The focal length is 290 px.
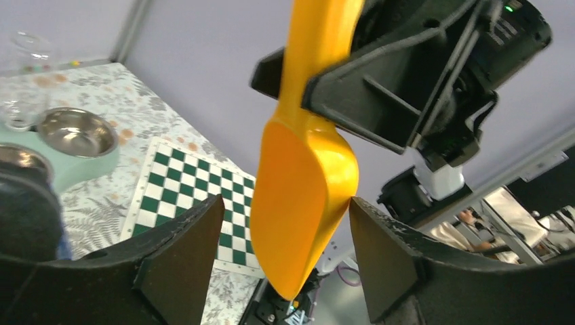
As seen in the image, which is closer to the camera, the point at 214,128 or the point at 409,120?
the point at 409,120

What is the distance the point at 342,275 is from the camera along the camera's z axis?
2.864ft

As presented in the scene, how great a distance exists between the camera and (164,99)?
91.6 cm

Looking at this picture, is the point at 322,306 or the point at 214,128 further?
the point at 214,128

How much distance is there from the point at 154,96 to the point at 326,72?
0.893m

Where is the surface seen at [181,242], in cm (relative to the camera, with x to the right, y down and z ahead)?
(-3.4, 2.4, 9.2)

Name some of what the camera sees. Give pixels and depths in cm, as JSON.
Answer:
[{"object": "steel bowl", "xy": [76, 132], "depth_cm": 59.7}]

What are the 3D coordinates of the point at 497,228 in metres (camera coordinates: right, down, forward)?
(0.620, 0.187, 0.858)

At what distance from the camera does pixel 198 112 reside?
0.914 meters

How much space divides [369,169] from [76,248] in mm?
706

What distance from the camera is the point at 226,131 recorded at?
3.010ft

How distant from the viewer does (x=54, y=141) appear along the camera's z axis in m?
0.544

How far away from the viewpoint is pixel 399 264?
0.082 m

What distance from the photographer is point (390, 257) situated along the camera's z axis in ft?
0.294

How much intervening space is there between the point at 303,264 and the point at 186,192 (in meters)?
0.625

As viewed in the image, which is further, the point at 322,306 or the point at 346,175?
the point at 322,306

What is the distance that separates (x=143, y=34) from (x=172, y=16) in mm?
117

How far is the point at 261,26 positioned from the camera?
0.763 metres
